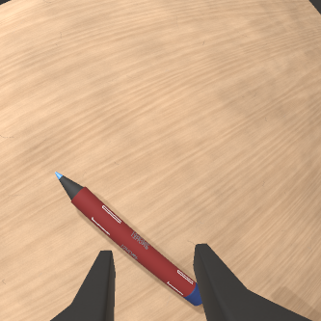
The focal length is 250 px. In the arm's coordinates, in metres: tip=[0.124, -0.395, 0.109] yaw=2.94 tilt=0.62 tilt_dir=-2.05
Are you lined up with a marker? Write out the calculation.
Marker: at (130, 240)
Going straight down, the gripper lands at: (132, 245)
Gap right in the picture ≈ -0.001 m
Gap up in the picture ≈ 0.004 m
Picture right, in the arm's axes = (cos(yaw), sin(yaw)) = (cos(2.94), sin(2.94)) = (-0.980, 0.200)
Picture up, in the arm's axes = (-sin(yaw), cos(yaw)) = (-0.200, -0.980)
Move = gap right × picture right + gap up × picture up = -0.001 × (-0.980, 0.200) + 0.004 × (-0.200, -0.980) = (0.000, -0.004) m
Target = tip + move = (0.124, -0.395) + (0.000, -0.004) = (0.124, -0.399) m
Distance to move = √(0.000² + (-0.004)²) = 0.004 m
Lined up (within 0.02 m)? 0.004 < 0.02, so yes
